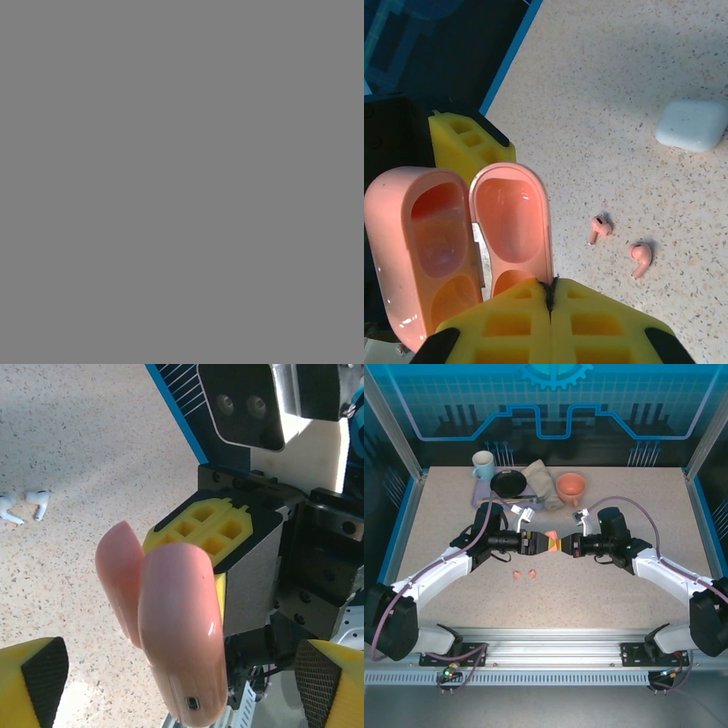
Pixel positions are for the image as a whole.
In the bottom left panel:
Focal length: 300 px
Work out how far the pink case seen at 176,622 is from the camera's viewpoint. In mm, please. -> Roughly 63 millimetres from the viewpoint.
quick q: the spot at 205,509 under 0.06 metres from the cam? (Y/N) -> N.
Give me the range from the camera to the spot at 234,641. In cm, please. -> Looks like 49.0 centimetres.
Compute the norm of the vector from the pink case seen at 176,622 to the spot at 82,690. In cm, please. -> They're about 26.5 centimetres apart.
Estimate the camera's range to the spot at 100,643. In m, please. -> 0.311 metres or so.
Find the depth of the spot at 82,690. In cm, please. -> That's 27.8 centimetres.
